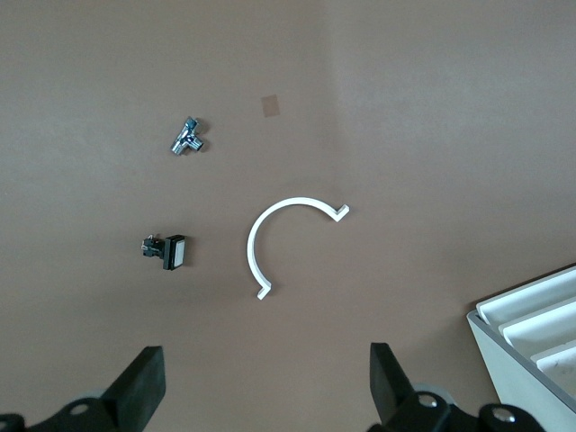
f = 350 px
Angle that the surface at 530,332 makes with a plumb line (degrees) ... 80
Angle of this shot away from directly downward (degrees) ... 8
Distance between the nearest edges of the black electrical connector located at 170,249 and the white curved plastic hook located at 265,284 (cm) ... 9.8
